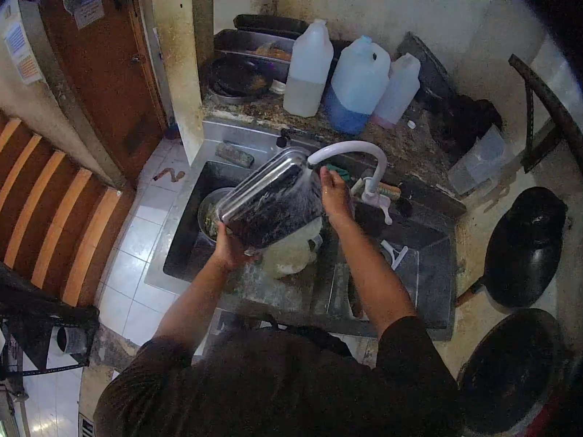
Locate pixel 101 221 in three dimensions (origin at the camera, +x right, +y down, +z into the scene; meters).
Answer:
(-1.342, 0.007, 1.165)

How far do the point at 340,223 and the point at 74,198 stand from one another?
1640mm

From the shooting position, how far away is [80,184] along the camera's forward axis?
3.333ft

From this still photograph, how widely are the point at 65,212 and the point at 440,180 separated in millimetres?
2126

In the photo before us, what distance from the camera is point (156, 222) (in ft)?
4.851

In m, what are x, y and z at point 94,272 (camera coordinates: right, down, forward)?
(-1.383, 0.380, 1.093)

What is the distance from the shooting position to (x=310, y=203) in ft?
1.746

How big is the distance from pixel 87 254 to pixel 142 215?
0.541m

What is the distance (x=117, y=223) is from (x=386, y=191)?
1.736 m

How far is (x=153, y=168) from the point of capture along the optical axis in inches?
60.61

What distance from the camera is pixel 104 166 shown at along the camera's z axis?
3.855ft

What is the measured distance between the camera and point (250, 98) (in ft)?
2.192

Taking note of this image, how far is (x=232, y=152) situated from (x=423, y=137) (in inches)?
31.94

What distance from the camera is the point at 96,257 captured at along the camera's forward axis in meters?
1.112

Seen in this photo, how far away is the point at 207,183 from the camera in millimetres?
788

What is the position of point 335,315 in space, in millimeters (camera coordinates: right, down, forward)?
(145, 304, 651)

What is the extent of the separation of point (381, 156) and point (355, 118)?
0.234 meters

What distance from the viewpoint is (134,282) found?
4.044 ft
